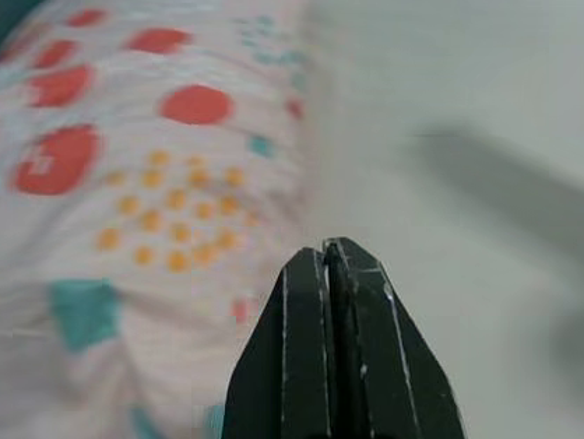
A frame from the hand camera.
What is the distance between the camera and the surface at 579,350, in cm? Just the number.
35.2
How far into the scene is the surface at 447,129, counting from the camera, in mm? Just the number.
512
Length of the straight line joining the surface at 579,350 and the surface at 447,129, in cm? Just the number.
22.9
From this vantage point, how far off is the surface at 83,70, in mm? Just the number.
475
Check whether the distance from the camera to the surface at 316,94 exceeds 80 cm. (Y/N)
N
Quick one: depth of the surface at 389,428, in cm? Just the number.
6.6
